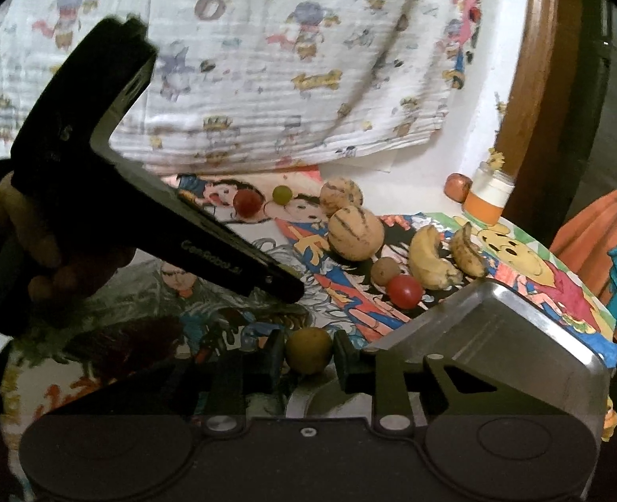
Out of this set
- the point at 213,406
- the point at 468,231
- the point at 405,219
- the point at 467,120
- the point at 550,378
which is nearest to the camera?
the point at 213,406

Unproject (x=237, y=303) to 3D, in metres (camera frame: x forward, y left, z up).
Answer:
(0.209, 0.052, -0.038)

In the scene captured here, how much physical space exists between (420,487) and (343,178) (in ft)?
1.127

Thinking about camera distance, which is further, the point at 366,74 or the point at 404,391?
the point at 366,74

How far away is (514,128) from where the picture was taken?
0.475 metres

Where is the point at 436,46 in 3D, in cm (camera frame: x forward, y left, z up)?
(37.9, -21.5, 35.0)

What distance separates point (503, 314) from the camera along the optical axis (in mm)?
260

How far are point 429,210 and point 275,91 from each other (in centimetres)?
31.7

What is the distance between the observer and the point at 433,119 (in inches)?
18.46

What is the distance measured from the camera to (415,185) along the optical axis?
22.64 inches

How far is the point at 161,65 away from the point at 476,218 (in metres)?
0.563

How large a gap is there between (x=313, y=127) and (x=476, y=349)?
1.107ft

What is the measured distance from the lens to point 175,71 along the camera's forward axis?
26.9 cm

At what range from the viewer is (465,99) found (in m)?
0.508

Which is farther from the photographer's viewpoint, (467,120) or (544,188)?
(544,188)

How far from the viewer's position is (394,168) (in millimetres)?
532

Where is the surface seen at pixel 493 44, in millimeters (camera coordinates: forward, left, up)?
(443, -413, 472)

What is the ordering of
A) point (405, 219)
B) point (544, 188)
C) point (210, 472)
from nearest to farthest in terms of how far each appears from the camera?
point (210, 472) → point (405, 219) → point (544, 188)

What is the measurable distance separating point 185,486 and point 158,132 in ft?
1.182

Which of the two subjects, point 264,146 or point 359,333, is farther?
point 264,146

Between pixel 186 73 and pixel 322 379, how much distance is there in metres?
0.337

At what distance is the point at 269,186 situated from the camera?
1.329ft

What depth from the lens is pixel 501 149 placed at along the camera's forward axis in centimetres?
51.2
